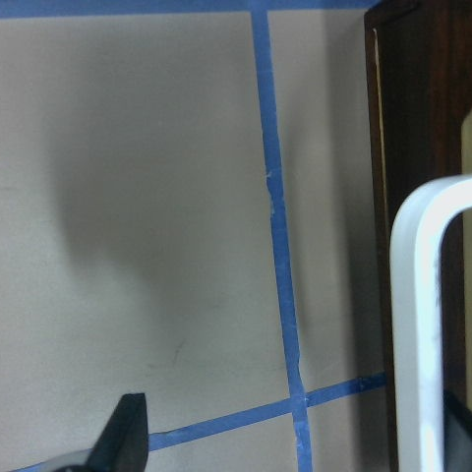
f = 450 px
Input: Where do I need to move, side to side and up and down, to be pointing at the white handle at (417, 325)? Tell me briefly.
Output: 3.8 centimeters right and 3.4 centimeters up to line up with the white handle at (417, 325).
